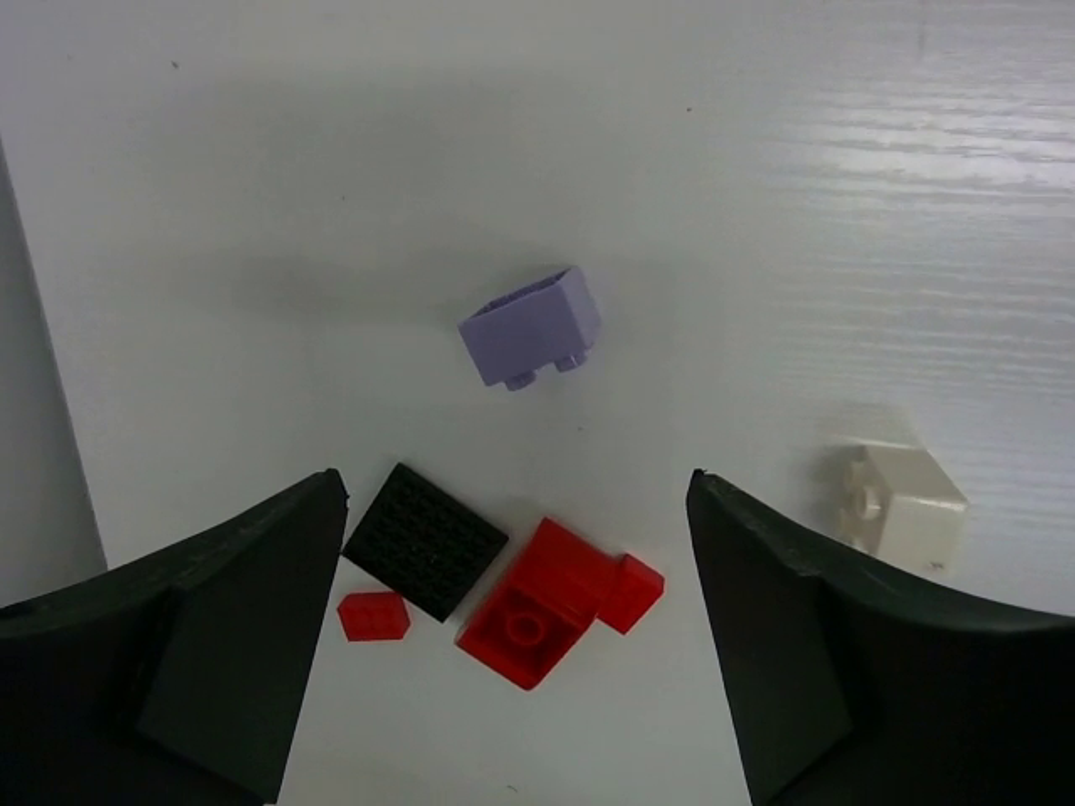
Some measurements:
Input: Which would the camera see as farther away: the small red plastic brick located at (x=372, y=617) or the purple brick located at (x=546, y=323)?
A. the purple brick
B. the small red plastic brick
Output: B.
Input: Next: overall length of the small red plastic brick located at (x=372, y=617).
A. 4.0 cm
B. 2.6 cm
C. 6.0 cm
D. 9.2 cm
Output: B.
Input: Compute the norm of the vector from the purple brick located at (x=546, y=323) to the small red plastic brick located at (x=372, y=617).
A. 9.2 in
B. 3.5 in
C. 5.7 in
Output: C.
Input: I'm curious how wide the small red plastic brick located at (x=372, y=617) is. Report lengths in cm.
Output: 1.8 cm
